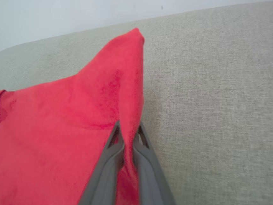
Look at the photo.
[request] Depth to the red cloth near x=54, y=130, please. Measure in mm.
[reply] Roughly 165 mm.
[request] Is it the case that the point at x=157, y=25 is closer to the camera than the point at x=14, y=16? Reply YES or NO.
[reply] YES.
[request] Is the point at x=224, y=52 nearer to the camera than the point at x=149, y=5, or the other way round?
[reply] The point at x=224, y=52.
[request] Calculate the distance from the red cloth near x=54, y=130 to the point at x=14, y=16. Measure in mm.
[reply] Roughly 730 mm.
[request] What distance is the point at x=161, y=113 from the camera at? Measure in mm.
[reply] Roughly 159 mm.
[request] What's the depth of the point at x=173, y=6 in this frame? Measure in mm.
[reply] Roughly 497 mm.
[request] Camera-to-point at x=113, y=7 range? Measure in mm.
[reply] Roughly 528 mm.
